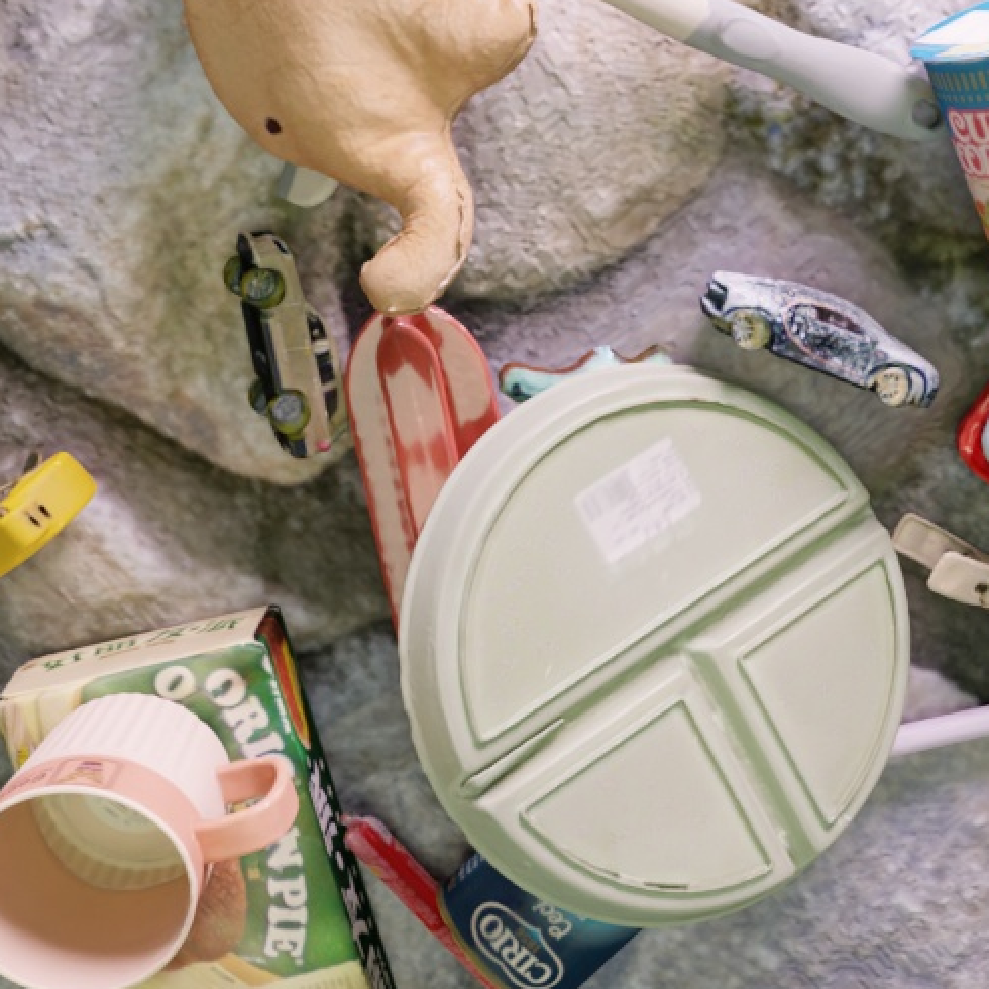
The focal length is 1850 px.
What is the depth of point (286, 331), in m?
0.723
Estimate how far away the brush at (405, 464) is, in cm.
74.7
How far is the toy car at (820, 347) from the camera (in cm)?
75.1
